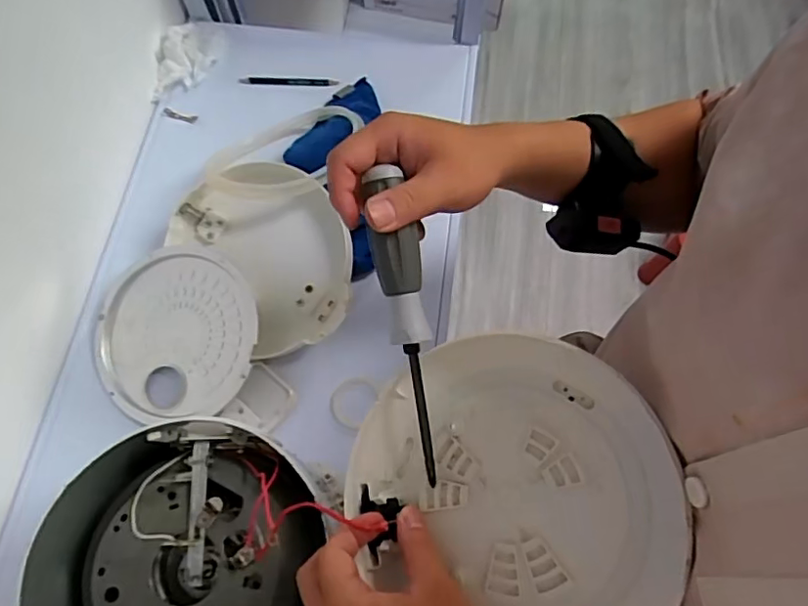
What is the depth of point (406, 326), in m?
0.359
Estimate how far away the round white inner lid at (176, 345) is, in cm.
59.3
